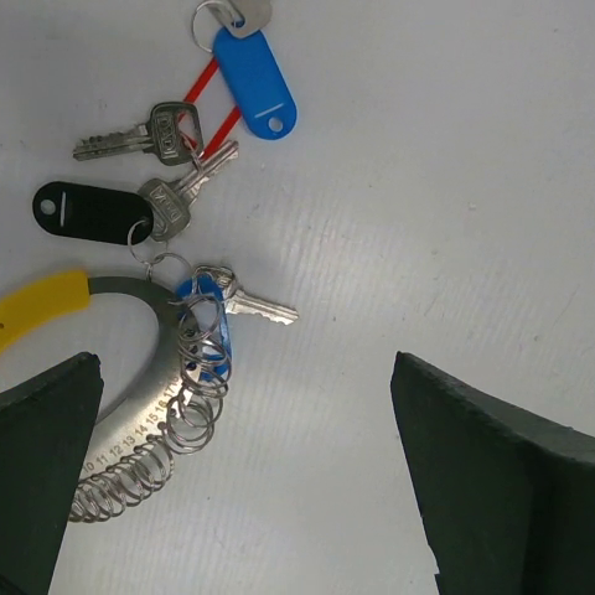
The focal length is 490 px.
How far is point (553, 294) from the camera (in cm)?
24.7
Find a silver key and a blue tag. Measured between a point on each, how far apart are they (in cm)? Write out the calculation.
Silver key: pixel (160, 136), depth ≈ 19.8 cm
Blue tag: pixel (251, 71), depth ≈ 19.6 cm
Offset across the image ≈ 4.5 cm
Depth offset = 19.8 - 19.6 = 0.2 cm
Straight-line distance = √(offset across the image² + depth offset²) = √(4.5² + 0.2²) = 4.5 cm
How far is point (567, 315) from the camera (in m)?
0.252
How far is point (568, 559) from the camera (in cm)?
6.7
